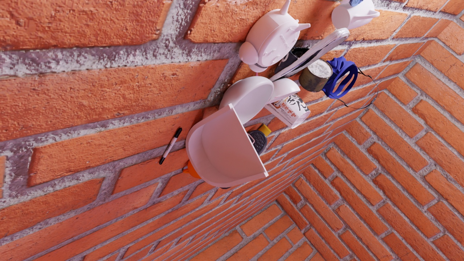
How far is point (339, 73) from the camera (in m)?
1.120
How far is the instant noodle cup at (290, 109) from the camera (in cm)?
113.2
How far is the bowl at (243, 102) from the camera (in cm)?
89.5
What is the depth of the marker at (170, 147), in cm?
90.3
